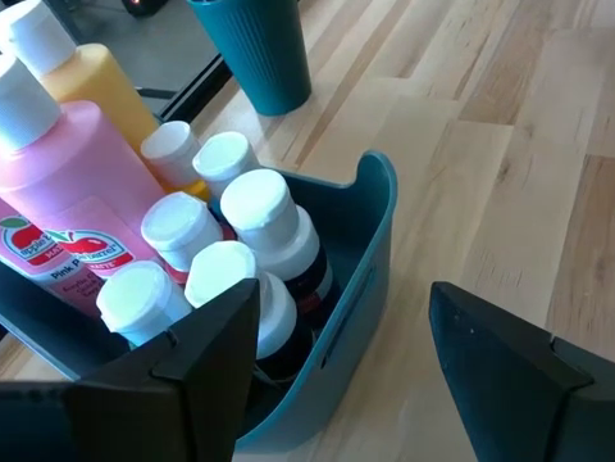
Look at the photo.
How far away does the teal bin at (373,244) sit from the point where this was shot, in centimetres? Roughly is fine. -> 16
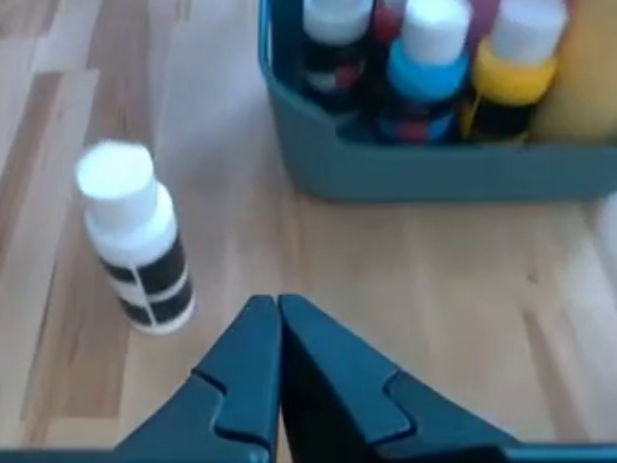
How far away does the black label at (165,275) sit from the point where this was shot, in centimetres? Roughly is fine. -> 24
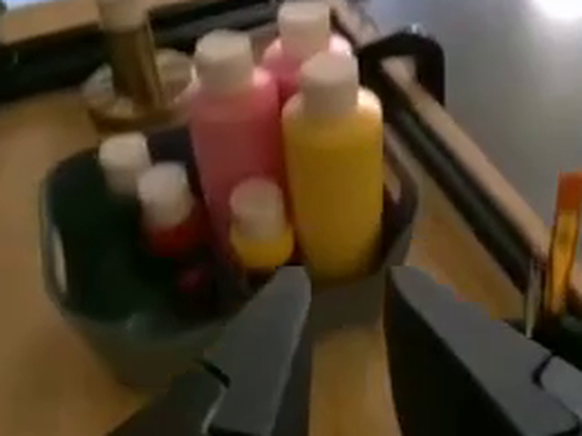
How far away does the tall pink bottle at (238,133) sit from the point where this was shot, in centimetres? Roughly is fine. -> 37
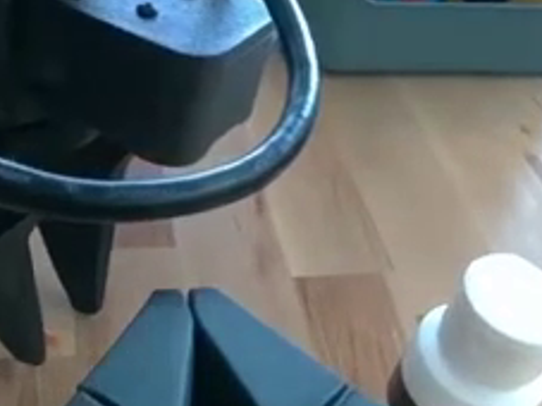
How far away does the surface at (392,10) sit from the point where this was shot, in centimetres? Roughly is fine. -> 39
